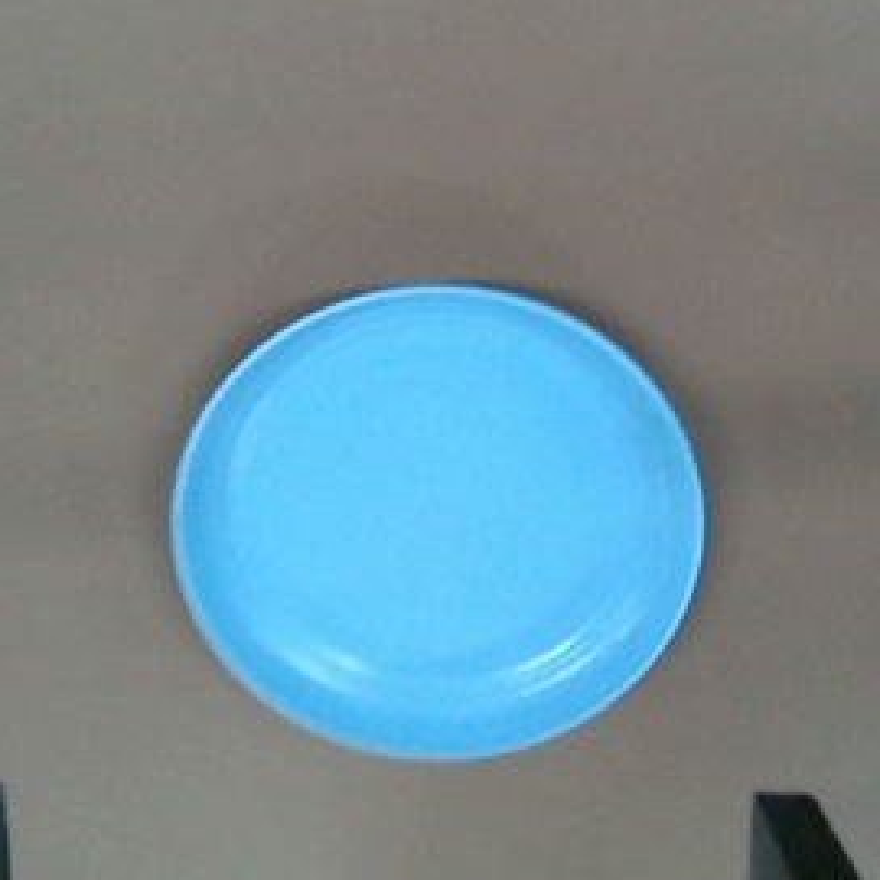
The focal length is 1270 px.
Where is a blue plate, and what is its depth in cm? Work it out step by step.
Position in the image: (441, 513)
Endpoints: (174, 521), (702, 521)
Apparent size = 702 - 174 = 528 px
True size ~ 20.0 cm
Depth = focal length * true size / apparent size = 1270 * 20.0 / 528 = 48.1 cm
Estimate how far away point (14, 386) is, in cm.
47.5
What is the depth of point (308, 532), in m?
0.49
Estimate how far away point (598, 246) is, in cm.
45.7
